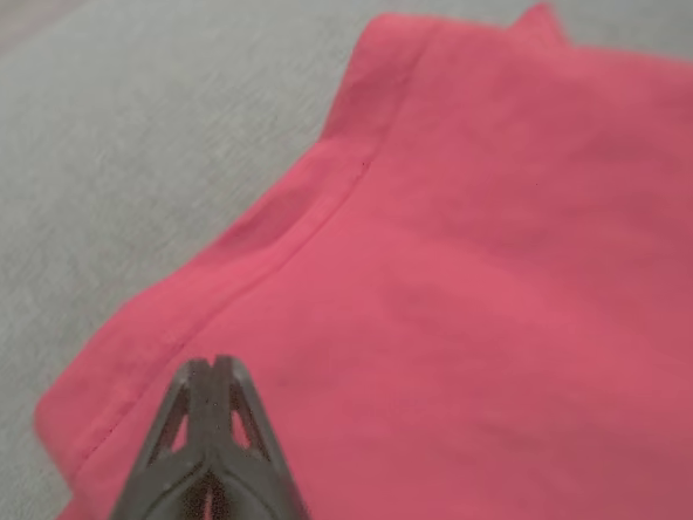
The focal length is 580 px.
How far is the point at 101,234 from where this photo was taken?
0.653 feet

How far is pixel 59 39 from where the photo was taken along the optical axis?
327 mm

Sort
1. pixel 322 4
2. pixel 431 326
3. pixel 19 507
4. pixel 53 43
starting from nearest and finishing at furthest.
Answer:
pixel 431 326 < pixel 19 507 < pixel 322 4 < pixel 53 43

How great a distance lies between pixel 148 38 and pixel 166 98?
0.221 ft

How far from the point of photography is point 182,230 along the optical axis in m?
0.190

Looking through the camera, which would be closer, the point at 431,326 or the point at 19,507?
the point at 431,326

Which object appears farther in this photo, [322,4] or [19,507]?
[322,4]

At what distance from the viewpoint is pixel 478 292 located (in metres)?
0.120

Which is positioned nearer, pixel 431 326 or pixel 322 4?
pixel 431 326

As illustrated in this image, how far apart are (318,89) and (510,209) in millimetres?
118

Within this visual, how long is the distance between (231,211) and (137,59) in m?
0.137

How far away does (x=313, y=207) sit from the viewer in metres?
0.141

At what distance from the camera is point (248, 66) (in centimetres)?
24.7

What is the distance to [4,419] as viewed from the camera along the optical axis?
0.525ft

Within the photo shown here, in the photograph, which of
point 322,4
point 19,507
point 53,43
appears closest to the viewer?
point 19,507

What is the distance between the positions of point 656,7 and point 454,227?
138 mm

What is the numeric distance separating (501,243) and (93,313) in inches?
4.90

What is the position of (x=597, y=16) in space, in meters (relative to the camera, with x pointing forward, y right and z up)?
(0.221, 0.079, 0.078)

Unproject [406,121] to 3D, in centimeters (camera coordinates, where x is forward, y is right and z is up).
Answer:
(15.3, 1.4, 3.3)

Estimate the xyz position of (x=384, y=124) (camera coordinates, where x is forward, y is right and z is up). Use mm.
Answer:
(155, 8, 33)

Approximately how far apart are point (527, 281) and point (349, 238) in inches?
1.49

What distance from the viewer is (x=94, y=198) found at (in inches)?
8.40

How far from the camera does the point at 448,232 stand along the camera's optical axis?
0.129 m
